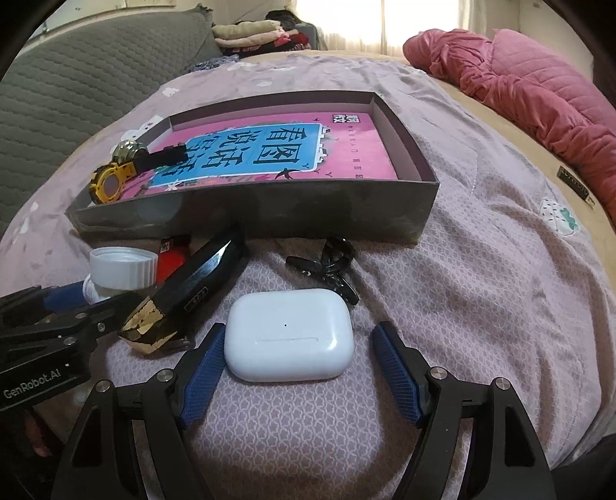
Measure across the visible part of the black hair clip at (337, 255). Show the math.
Actual size ≈ 2.4 cm
Endpoints: (321, 280), (347, 240)
Size in the image = √((347 - 321)² + (280 - 240)²) = 48 px
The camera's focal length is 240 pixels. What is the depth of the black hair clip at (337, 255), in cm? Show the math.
Depth = focal length × actual size / size in the image = 240 × 2.4 / 48 = 12.0 cm
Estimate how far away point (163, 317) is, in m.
0.09
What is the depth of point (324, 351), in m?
0.09
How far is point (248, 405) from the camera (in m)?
0.08
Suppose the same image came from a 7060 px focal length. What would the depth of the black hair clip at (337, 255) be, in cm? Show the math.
Depth = focal length × actual size / size in the image = 7060 × 2.4 / 48 = 353.0 cm
